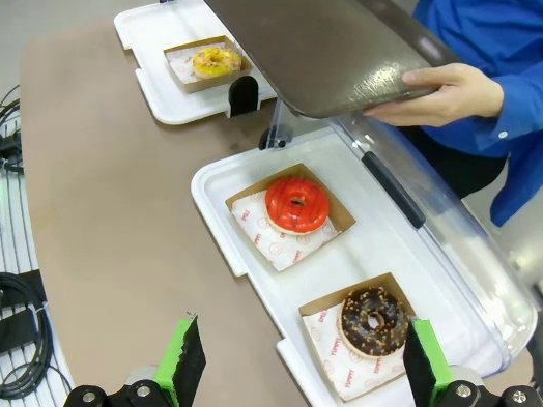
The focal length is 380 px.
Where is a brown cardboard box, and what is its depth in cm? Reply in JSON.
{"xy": [193, 84], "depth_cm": 63.7}
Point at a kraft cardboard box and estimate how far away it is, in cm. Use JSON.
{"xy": [353, 376], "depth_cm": 43.3}
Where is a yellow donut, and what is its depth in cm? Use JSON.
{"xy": [213, 61], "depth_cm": 67.5}
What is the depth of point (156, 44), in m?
0.725
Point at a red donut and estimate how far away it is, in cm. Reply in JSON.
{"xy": [296, 203], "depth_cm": 52.9}
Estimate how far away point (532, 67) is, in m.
0.444
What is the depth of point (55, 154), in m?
0.546
